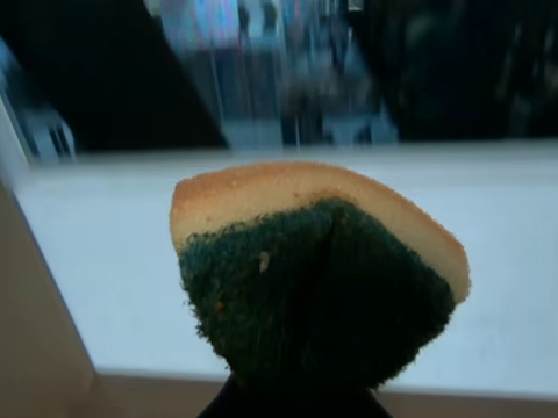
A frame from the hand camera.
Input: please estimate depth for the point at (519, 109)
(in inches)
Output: 15.8 inches
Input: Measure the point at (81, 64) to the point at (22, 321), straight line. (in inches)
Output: 13.9 inches
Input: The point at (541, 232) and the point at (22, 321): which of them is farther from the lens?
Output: the point at (22, 321)
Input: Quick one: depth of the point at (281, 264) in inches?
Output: 2.4 inches
